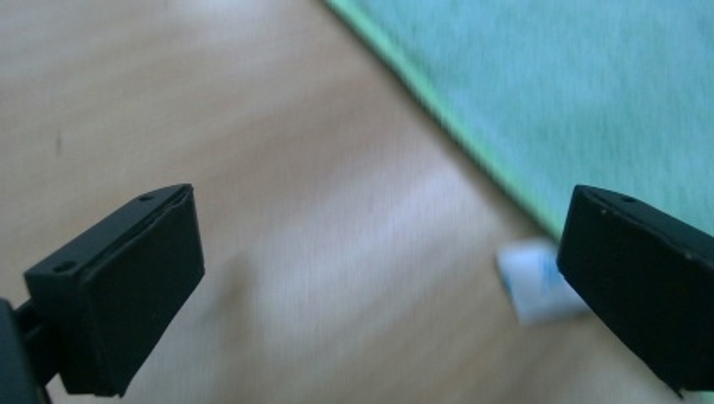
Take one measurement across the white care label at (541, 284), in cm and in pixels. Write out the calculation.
Physical span ≈ 2.4 cm
Opposite edges: (524, 242), (555, 318)
Apparent span = √((555 - 524)² + (318 - 242)²) = 82 px
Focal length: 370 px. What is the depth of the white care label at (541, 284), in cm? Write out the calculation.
Distance = focal length · physical span / apparent span = 370 · 2.4 / 82 = 10.8 cm
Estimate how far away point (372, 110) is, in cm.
13.8
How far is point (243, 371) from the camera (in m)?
0.10
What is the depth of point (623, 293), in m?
0.07
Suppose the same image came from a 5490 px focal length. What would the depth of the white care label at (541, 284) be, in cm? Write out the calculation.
Distance = focal length · physical span / apparent span = 5490 · 2.4 / 82 = 160.7 cm
